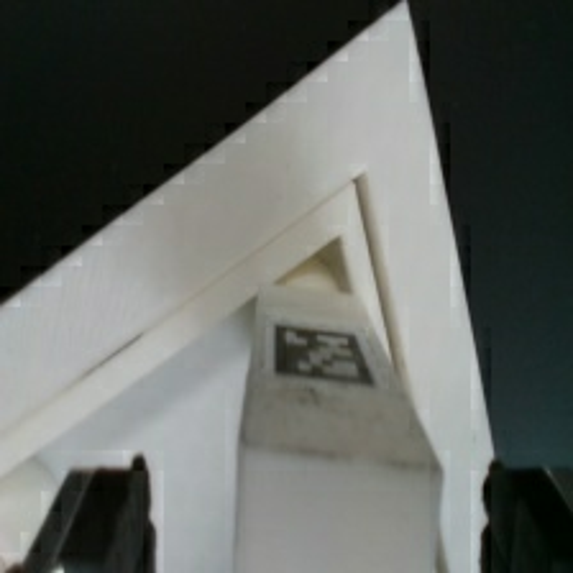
<question>Which is closer to where the photo was taken from, point (200, 26) or the leg at pixel (328, 423)?</question>
<answer>the leg at pixel (328, 423)</answer>
<question>Depth of point (70, 95) from the viewer? No need to be exact.</question>
<answer>140 millimeters</answer>
<question>Verify: point (131, 361) has smaller depth from the camera than point (259, 461). Write 1 for yes and 0 for no.</question>
<answer>0</answer>
<question>what is distance between point (131, 361) and point (369, 446)
No need to be exact.</question>
<answer>87 millimeters</answer>
<question>Measure point (70, 95) to the leg at pixel (328, 423), straight line. No need to be exact.</question>
<answer>121 millimeters</answer>
<question>Now find how far point (259, 461) is from point (397, 277). No need to be exact.</question>
<answer>75 millimeters</answer>
<question>Tell me if point (369, 446) is nearer to the camera than 90 millimeters. Write 1 for yes and 0 for no.</question>
<answer>1</answer>
<question>Point (200, 26) and point (558, 54): distance? No need to be exact.</question>
<answer>126 millimeters</answer>
